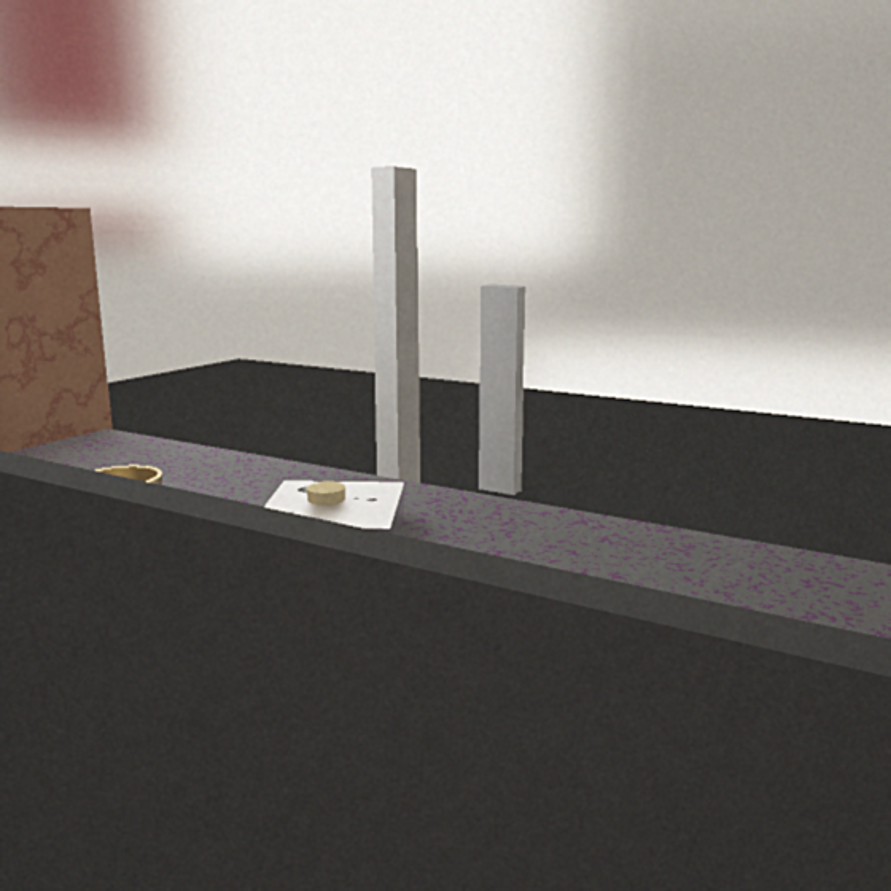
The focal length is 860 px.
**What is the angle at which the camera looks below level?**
around 14°

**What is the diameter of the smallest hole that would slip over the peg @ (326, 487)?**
around 5.3 cm

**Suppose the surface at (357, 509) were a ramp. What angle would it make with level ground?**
around 0°

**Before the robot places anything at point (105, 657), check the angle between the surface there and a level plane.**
around 90°

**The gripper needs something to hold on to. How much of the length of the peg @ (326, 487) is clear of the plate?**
around 1.7 cm

